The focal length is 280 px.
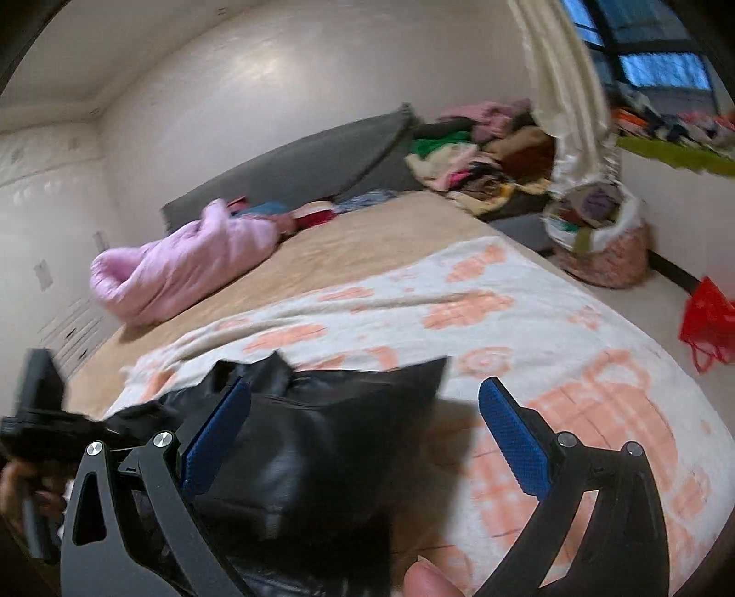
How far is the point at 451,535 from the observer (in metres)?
0.157

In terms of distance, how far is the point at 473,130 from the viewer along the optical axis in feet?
4.300

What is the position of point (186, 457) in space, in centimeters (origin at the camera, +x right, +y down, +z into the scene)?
(-5.1, 4.4, 5.8)

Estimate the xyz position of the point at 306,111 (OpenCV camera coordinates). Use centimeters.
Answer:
(-46.0, -148.0, 177.8)

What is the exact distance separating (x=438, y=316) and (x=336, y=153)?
1.760m

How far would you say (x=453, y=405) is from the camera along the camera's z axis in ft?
0.919

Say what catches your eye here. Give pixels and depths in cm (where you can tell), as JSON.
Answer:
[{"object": "jacket", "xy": [322, 436]}, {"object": "grey headboard", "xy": [299, 161], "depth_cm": 182.1}, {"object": "bed", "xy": [368, 234]}, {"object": "red bag", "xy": [708, 317]}, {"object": "pink quilted coat", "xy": [184, 267], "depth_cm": 92.9}, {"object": "blanket", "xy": [528, 312], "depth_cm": 36.6}]

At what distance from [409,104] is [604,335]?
210.7 centimetres

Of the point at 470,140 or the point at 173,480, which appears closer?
the point at 173,480

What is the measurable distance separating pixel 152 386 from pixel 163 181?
94.11 inches

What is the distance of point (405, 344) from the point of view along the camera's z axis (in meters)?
0.404

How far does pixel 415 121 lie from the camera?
173.6 cm

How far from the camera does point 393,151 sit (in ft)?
5.752

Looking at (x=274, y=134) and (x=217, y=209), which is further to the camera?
(x=274, y=134)

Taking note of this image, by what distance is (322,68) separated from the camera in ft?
5.298

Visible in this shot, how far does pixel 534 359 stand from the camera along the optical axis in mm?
290

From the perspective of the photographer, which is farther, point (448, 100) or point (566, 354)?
point (448, 100)

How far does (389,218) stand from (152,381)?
1090 millimetres
